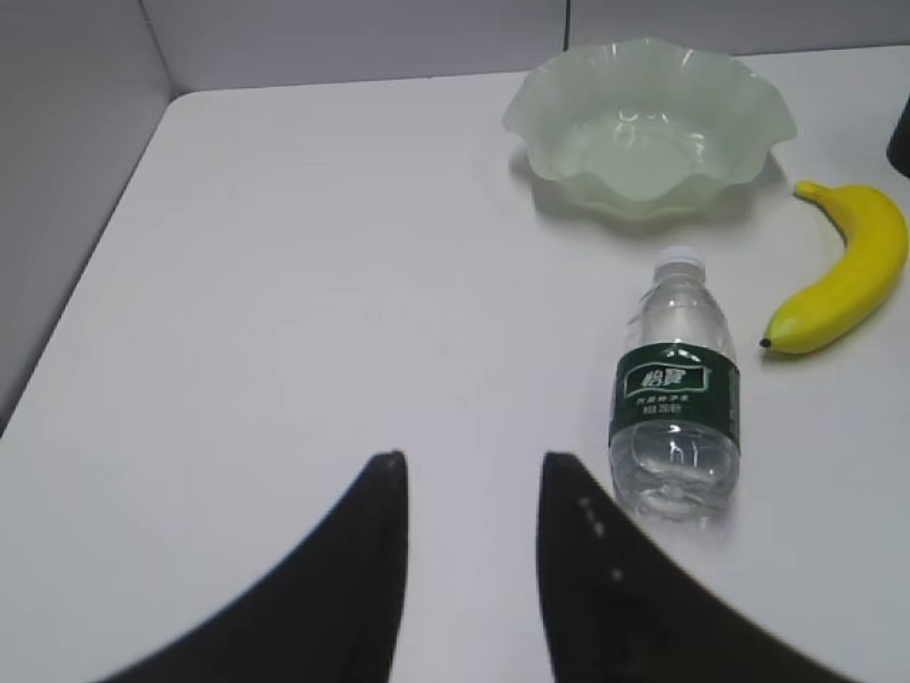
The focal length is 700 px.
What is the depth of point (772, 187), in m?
0.549
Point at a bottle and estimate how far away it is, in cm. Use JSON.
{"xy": [674, 426], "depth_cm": 35.1}
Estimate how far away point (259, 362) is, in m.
0.460
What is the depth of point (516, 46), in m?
0.682
